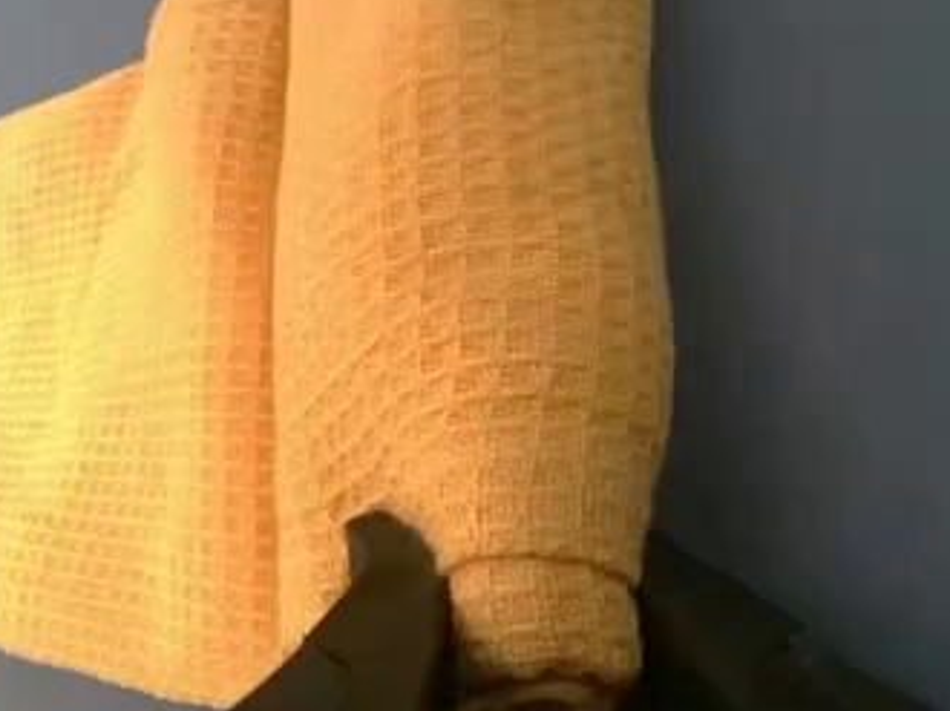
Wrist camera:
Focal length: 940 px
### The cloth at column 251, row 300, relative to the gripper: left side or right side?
Left.

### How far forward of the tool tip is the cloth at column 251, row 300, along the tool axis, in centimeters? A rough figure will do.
3 centimeters.

